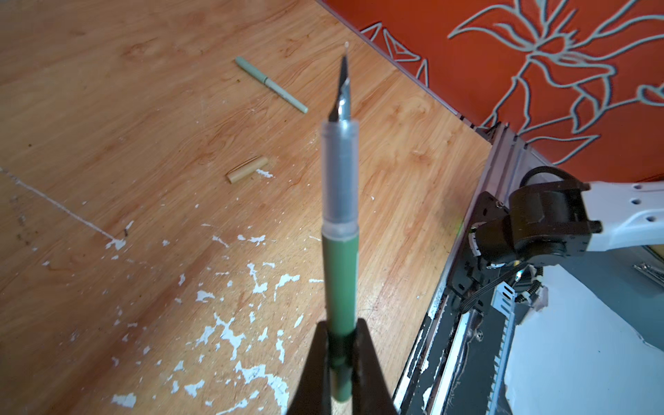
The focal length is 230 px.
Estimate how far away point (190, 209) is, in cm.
28.7
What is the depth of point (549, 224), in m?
0.27
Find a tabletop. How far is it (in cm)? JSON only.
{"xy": [108, 108], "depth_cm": 30.3}
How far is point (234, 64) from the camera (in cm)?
39.0
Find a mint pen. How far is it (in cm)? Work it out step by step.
Pixel: (271, 84)
Opposite edges: (235, 58), (307, 111)
Size in pixels = sqrt((307 - 235)^2 + (111 - 58)^2) = 89 px
True size ≈ 14.5 cm
Distance = focal length * true size / size in pixels = 230 * 14.5 / 89 = 37.5 cm
